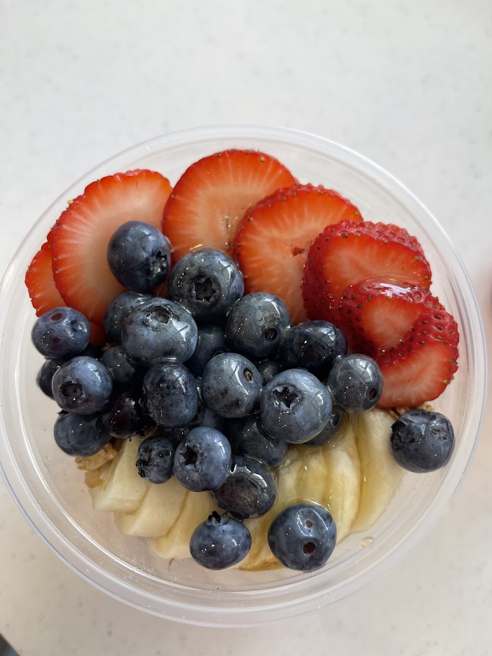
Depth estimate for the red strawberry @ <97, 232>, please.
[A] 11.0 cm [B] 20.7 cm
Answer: [B] 20.7 cm
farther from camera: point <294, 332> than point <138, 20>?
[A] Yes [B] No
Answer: [B] No
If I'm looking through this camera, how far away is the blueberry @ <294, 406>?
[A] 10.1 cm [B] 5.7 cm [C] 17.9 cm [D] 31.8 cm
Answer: [C] 17.9 cm
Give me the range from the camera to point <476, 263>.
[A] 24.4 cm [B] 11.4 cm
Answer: [A] 24.4 cm
